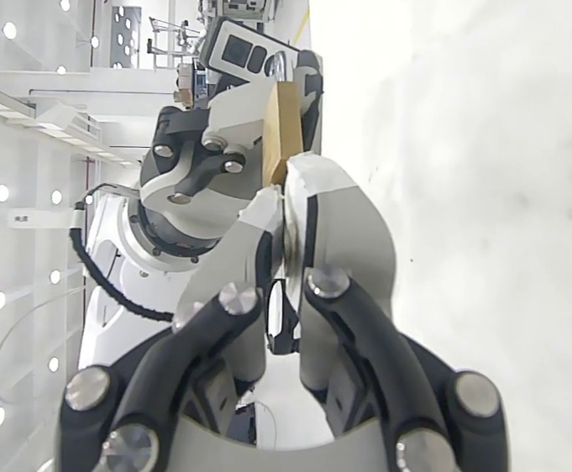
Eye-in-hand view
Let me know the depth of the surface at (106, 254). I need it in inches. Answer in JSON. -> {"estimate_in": 11.1}
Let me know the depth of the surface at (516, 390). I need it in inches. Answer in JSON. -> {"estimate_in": 8.4}
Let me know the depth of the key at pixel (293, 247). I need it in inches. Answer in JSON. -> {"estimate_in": 4.4}
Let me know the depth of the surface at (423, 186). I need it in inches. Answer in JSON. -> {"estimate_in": 11.5}
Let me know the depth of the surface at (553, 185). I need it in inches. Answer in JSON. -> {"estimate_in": 7.0}
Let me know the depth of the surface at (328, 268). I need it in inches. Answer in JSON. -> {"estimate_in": 3.6}
